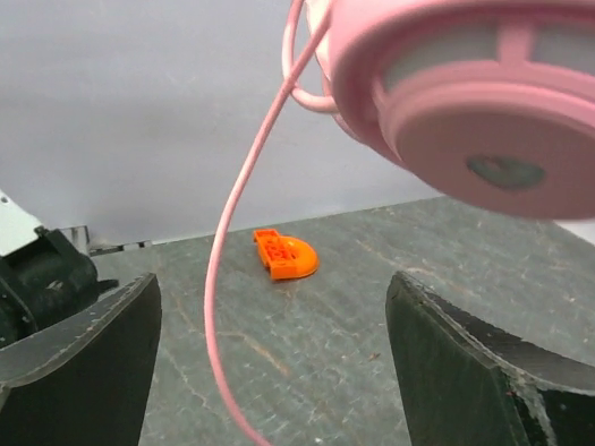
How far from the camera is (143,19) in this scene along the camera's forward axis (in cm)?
62.2

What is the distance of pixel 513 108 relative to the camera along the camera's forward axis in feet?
0.30

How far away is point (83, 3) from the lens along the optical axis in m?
0.59

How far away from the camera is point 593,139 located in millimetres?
90

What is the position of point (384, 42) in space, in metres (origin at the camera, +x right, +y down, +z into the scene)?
(0.017, -0.036, 0.097)

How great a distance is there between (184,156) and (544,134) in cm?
67.7

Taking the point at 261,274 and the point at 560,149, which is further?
the point at 261,274

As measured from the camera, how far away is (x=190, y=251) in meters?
0.67

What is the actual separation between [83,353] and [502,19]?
0.305 feet

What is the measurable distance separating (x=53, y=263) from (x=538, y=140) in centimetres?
38.4

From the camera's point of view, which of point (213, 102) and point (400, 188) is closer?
point (213, 102)

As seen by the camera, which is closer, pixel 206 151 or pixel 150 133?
pixel 150 133

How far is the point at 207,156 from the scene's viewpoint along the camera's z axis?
0.75m

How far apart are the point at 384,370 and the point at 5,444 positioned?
468 mm

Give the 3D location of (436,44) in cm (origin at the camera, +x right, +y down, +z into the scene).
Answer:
(2.6, -3.3, 9.3)

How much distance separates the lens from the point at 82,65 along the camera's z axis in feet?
2.02

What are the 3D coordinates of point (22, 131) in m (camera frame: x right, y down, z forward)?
(-0.360, -0.119, 0.624)

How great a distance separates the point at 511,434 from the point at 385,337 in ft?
1.59

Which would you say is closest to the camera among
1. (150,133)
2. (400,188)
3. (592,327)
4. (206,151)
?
(592,327)

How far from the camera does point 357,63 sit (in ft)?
0.35

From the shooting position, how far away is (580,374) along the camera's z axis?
0.245ft

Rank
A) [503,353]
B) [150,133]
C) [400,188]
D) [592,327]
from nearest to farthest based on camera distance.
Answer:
[503,353] → [592,327] → [150,133] → [400,188]

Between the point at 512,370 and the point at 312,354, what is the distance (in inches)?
17.67
